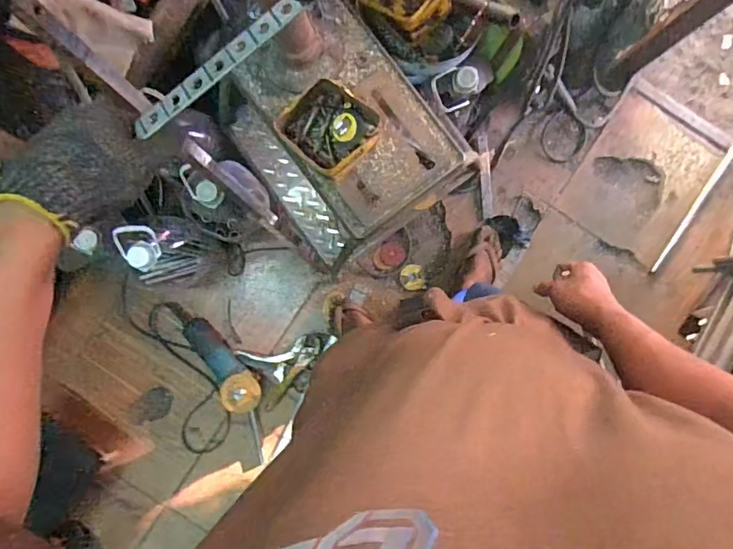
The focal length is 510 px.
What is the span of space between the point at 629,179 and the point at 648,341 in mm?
991

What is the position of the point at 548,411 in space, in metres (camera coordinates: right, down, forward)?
(0.094, 0.070, 0.263)

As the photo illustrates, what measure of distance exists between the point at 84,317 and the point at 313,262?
1.726 ft

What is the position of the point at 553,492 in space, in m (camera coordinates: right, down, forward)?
(0.075, 0.088, 0.207)

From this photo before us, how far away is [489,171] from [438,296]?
0.798m

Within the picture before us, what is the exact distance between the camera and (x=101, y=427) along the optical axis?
1.257 m

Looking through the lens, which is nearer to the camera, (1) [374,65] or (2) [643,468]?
(2) [643,468]

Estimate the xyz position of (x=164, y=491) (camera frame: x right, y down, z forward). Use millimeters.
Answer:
(-481, 517, 1271)

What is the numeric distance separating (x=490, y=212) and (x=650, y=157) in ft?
1.458

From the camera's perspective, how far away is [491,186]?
51.01 inches

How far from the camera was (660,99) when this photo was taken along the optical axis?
127.0cm

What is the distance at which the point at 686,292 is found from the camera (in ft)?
4.250

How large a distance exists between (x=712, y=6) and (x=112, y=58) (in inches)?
43.34

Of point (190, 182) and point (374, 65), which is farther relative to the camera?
point (190, 182)

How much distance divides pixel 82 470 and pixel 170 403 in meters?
0.232

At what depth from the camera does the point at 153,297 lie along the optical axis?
1.225 meters

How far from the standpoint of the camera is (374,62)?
82.3 cm

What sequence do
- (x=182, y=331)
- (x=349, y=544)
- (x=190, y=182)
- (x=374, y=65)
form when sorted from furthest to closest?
(x=182, y=331) → (x=190, y=182) → (x=374, y=65) → (x=349, y=544)

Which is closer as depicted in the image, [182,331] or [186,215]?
[186,215]

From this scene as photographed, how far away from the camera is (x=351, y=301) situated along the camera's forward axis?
1272mm

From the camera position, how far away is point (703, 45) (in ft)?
4.404

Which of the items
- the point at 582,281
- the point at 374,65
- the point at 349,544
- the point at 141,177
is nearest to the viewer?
the point at 349,544

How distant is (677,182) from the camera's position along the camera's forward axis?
1304mm
